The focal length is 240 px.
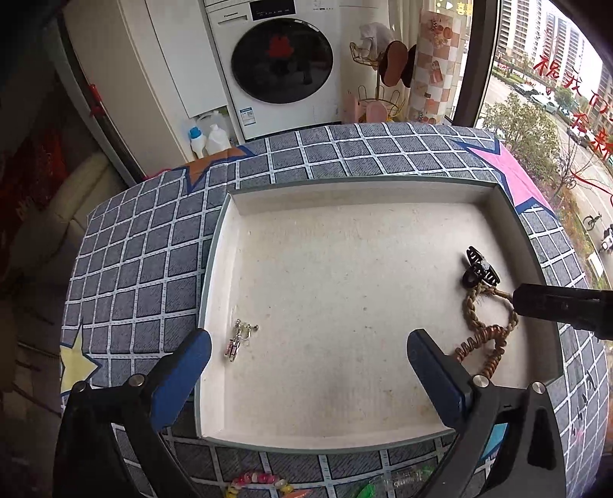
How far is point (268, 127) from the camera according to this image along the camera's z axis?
1219mm

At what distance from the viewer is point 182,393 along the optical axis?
71 mm

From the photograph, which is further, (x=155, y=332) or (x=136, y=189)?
(x=136, y=189)

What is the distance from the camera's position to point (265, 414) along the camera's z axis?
0.140 metres

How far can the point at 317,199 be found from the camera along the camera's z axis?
22.5 cm

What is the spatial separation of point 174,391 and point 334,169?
26.2 cm

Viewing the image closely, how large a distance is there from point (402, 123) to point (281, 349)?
34.6 centimetres

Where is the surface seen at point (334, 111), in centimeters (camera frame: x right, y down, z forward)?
(15.8, -78.8, 118.3)

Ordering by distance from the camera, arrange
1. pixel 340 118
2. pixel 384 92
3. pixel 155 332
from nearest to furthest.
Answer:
1. pixel 155 332
2. pixel 384 92
3. pixel 340 118

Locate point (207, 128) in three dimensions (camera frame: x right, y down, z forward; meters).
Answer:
(-0.536, -0.663, 1.089)

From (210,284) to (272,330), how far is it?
60mm

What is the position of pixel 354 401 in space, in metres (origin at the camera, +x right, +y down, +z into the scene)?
(0.034, 0.106, 0.139)

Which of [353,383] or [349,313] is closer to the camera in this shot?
[353,383]

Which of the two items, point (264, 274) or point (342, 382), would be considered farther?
point (264, 274)

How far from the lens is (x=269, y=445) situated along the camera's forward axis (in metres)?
0.106

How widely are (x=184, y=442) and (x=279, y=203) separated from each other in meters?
0.240

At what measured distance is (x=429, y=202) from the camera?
0.224 meters

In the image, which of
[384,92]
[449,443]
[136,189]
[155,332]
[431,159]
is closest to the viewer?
[449,443]

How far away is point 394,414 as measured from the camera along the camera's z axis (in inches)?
5.09

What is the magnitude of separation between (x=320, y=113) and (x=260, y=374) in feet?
4.417

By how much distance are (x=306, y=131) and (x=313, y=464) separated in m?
0.372

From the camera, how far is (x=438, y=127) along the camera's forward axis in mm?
304

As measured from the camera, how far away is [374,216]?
0.220 meters
